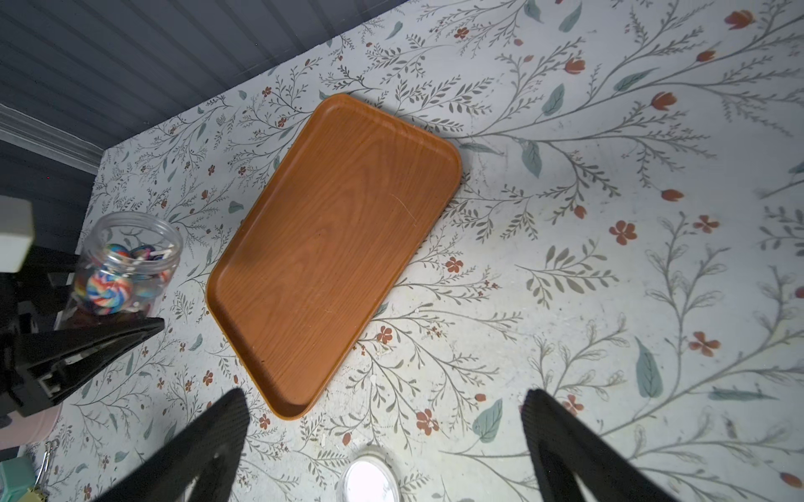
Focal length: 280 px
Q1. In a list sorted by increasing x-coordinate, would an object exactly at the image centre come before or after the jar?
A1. After

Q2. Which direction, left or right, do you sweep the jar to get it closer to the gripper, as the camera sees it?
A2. Right

